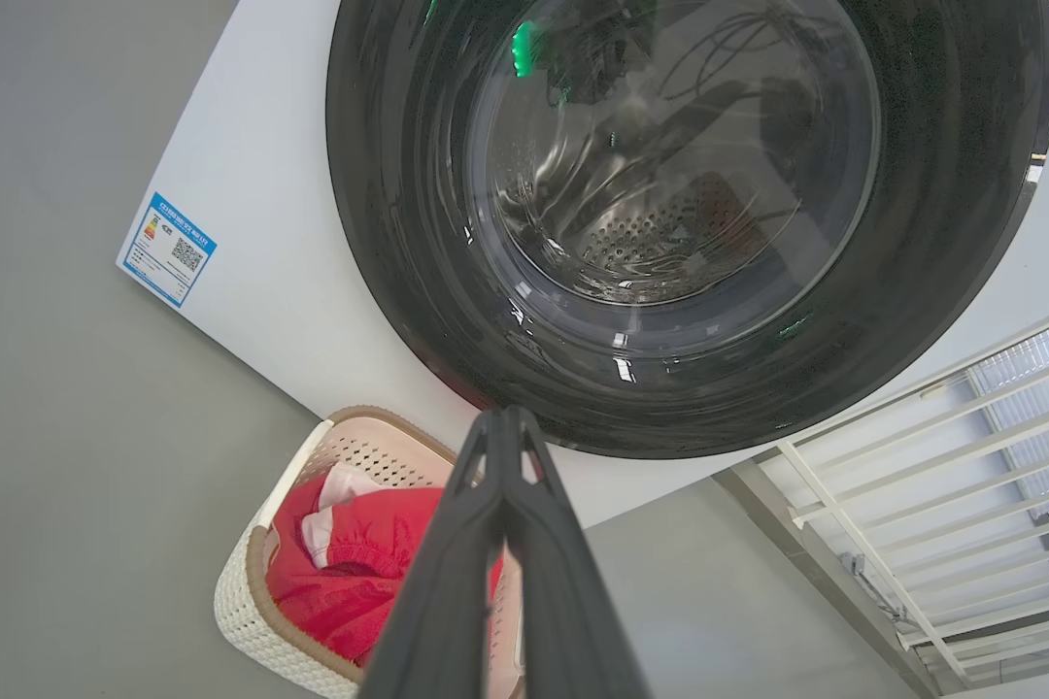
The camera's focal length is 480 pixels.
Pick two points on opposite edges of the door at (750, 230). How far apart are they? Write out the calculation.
True size ≈ 46.3 cm
Opposite edges: (343, 230), (1018, 230)
Size in pixels = 1018 - 343 = 675 px
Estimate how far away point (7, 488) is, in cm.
33.6
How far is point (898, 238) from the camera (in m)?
0.316
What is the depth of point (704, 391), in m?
0.404
